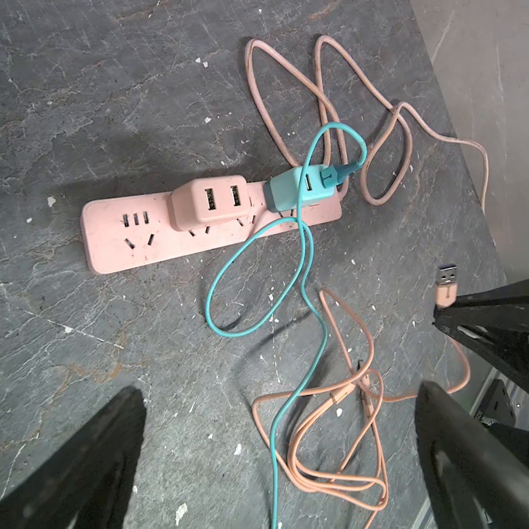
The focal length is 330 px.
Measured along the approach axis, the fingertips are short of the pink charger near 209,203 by 13 cm.
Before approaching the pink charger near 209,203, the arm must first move 4 cm left and 0 cm up.
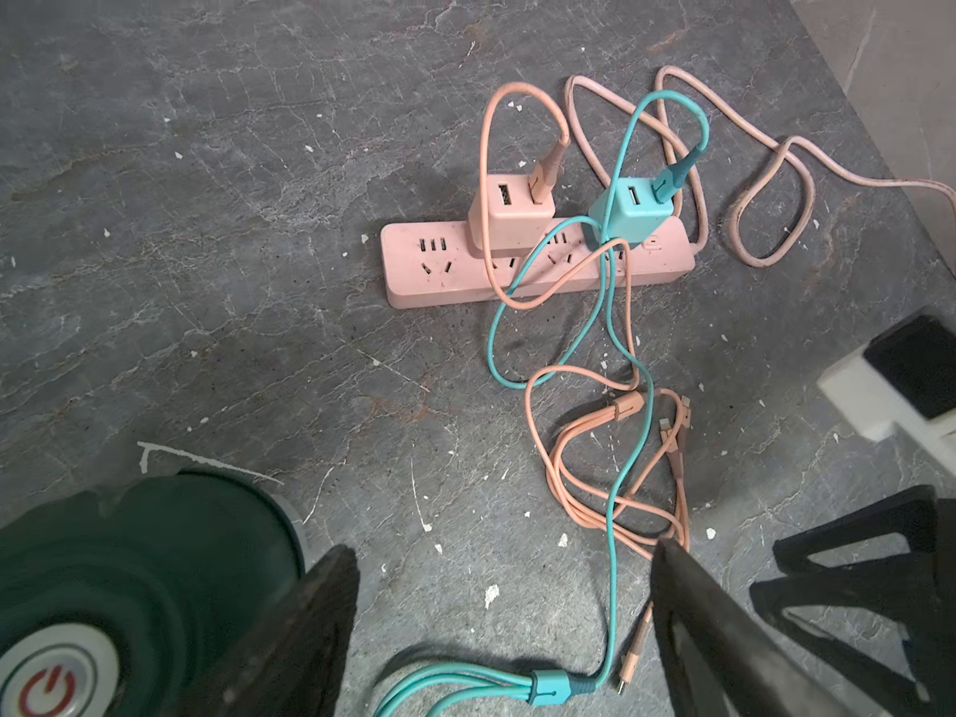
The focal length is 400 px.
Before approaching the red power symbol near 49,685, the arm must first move 10 cm left and 2 cm down.
